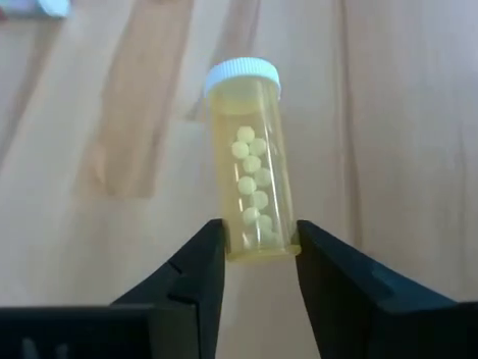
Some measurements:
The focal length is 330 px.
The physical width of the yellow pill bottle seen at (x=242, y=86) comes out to 0.8 inches.
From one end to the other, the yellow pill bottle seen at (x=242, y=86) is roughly 2.4 inches.
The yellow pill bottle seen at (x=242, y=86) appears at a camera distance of 4.0 inches.
